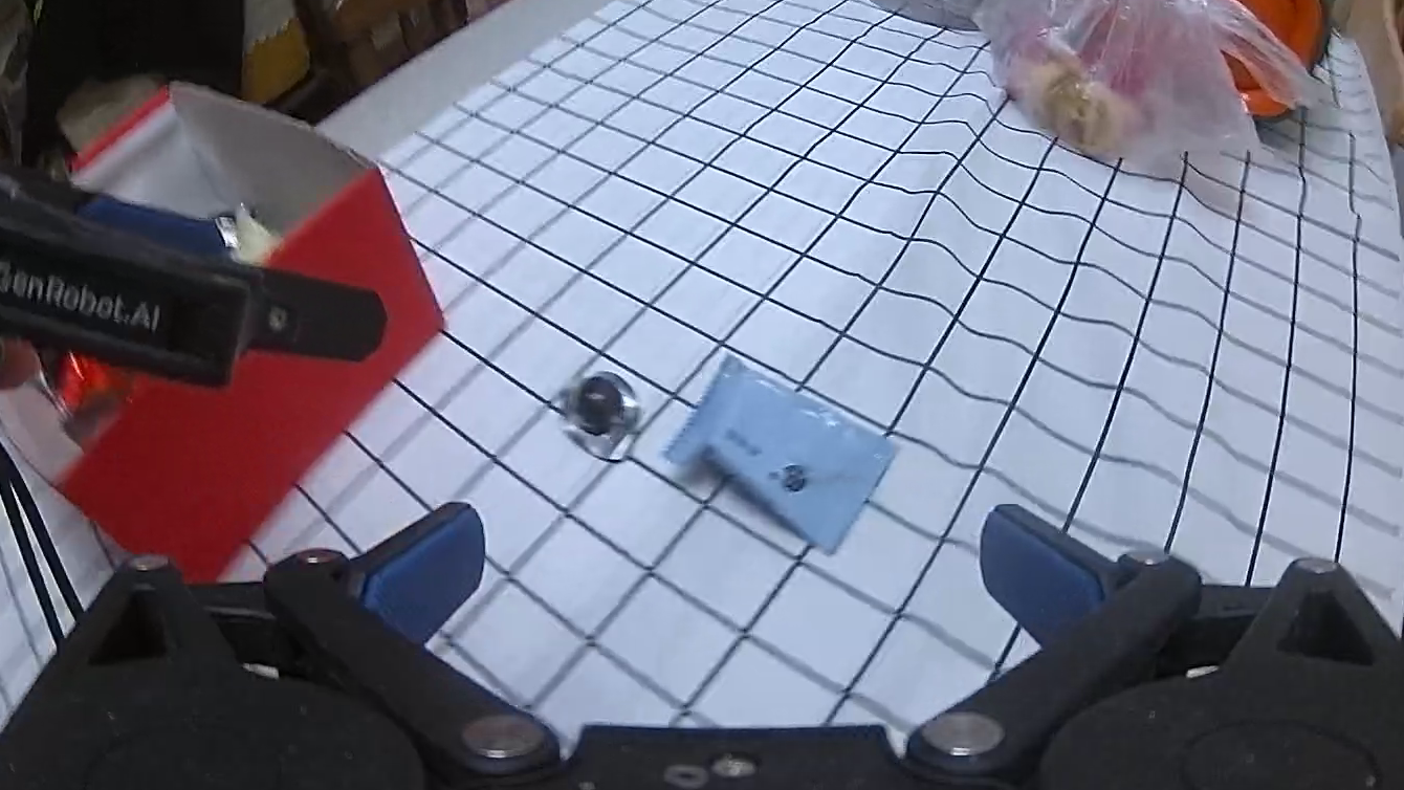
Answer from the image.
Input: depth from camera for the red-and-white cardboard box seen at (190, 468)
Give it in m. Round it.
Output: Its depth is about 0.27 metres.
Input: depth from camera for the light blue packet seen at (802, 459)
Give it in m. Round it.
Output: Its depth is about 0.32 metres.
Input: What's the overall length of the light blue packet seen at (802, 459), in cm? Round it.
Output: It measures roughly 8 centimetres.
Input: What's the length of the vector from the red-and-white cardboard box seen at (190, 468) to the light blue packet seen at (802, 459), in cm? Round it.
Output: The distance is about 27 centimetres.
